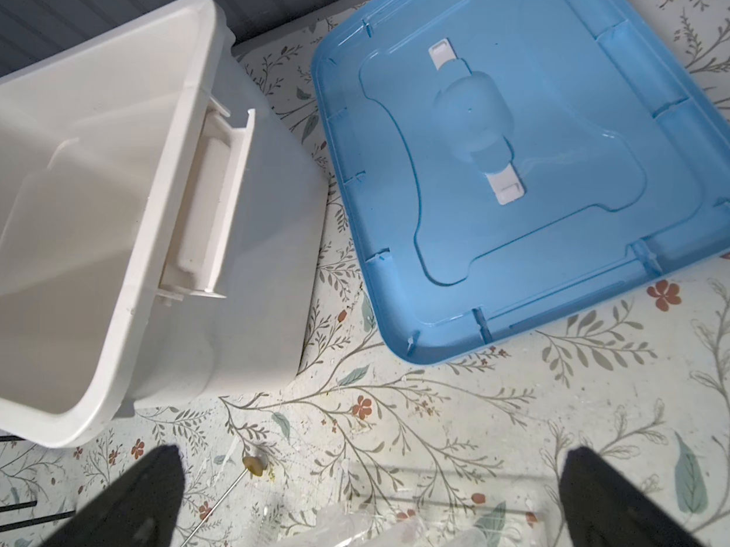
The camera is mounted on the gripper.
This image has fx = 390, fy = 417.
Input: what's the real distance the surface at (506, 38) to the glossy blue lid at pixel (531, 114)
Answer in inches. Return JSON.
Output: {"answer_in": 3.0}
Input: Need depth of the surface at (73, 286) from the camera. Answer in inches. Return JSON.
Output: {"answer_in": 16.9}
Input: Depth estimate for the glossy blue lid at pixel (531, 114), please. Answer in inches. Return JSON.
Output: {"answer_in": 11.4}
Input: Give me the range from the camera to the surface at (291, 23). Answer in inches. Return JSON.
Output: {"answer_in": 18.3}
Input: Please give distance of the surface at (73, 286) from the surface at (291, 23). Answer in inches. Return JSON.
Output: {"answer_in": 14.7}
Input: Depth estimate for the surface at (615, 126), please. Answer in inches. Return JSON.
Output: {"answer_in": 10.2}
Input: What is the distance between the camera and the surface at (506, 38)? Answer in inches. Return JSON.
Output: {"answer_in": 12.3}
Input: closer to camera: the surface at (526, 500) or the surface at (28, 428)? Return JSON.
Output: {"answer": "surface at (28, 428)"}
